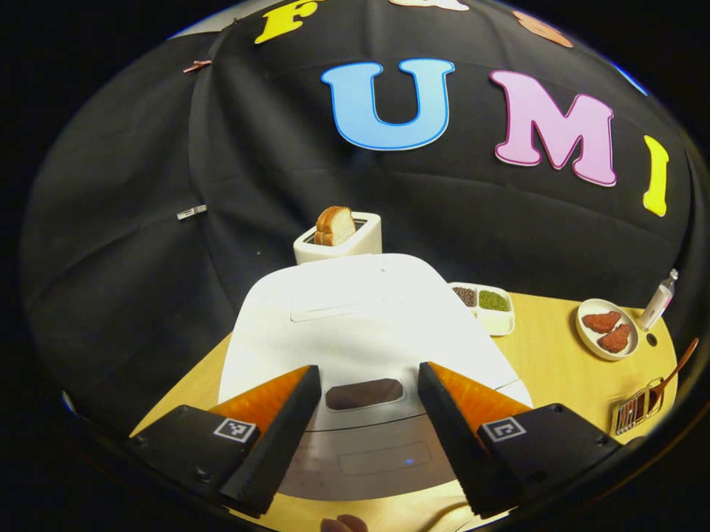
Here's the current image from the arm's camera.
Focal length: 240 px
Measured point to point, the surface at x=246, y=220 and the surface at x=509, y=409 are 81 centimeters apart.
Measured point to point, the surface at x=541, y=136 and the surface at x=181, y=210 are 103 centimeters apart.
Measured point to point, the surface at x=217, y=146 and the surface at x=552, y=175 are 93 centimeters apart.
The image puts the surface at x=531, y=273 at a depth of 48 centimeters.
The distance from the camera to the surface at x=217, y=146 comes out to 58 centimeters.
In this photo, of the surface at x=552, y=175 and the surface at x=509, y=409, the more distant one is the surface at x=552, y=175.
